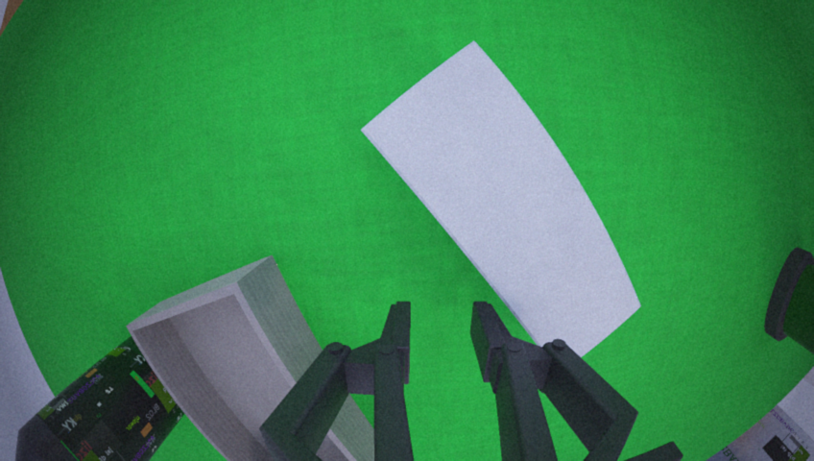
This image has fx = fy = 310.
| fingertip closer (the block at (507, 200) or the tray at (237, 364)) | The block. |
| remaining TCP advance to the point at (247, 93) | 15 mm. |
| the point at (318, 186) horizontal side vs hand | Left. |
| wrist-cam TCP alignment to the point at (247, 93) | 82 mm to the left, then 92 mm up. |
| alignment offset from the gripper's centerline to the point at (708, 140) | 152 mm to the right, then 85 mm up. |
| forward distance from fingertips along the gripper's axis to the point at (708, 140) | 13 mm. |
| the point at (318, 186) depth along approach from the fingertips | 14 mm. |
